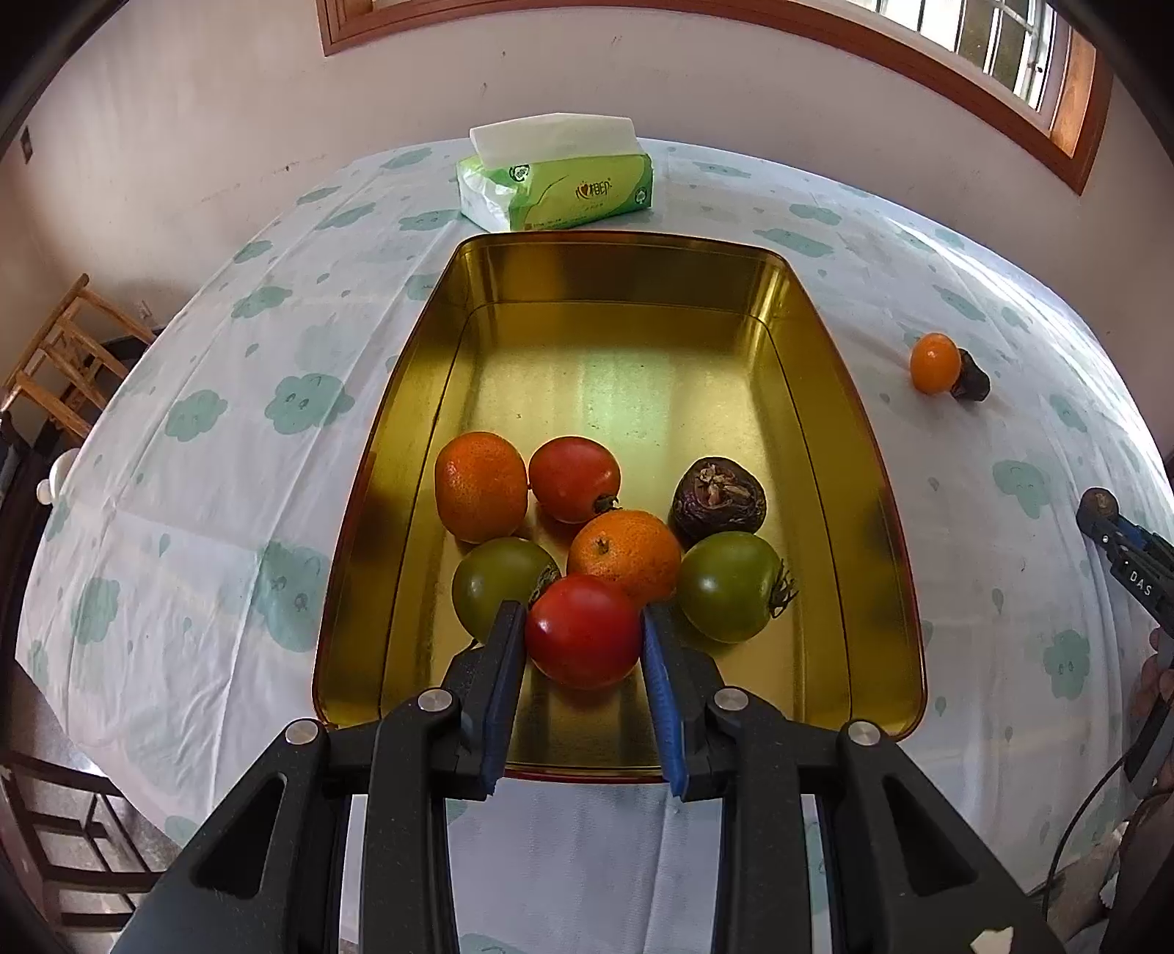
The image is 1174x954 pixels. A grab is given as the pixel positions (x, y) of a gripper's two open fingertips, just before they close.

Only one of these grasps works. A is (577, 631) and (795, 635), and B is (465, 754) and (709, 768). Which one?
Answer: B

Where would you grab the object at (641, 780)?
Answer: [[585, 809], [588, 729]]

